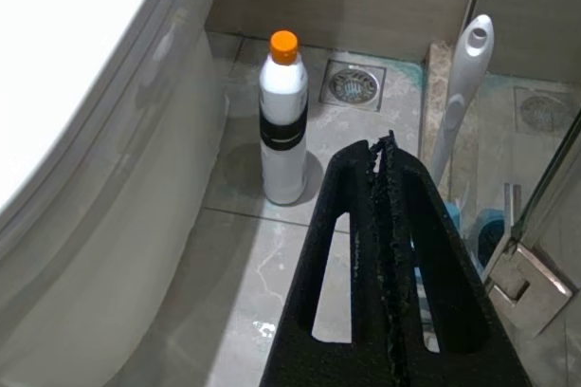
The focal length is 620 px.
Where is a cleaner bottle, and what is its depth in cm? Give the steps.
Location: (282, 119)
Opposite edges: (258, 118), (307, 117)
Size in the image = sqrt((307 - 258)^2 + (118 - 117)^2) = 49 px
True size: about 5.9 cm
Distance from the camera = focal length * true size / size in the image = 620 * 5.9 / 49 = 74.7 cm
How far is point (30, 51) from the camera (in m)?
0.421
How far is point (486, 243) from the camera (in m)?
0.572
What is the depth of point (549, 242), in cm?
46.0
